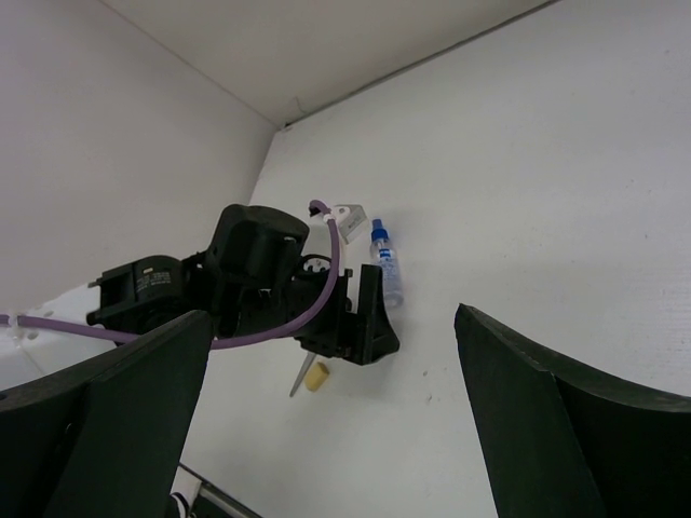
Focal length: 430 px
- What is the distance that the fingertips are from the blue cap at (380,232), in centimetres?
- 41.7 centimetres
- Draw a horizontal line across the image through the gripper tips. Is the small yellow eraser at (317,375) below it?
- yes
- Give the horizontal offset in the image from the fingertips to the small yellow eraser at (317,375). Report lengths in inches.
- left by 1.3 inches
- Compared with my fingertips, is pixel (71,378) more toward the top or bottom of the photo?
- bottom
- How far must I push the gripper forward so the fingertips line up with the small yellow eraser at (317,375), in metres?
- 0.159 metres
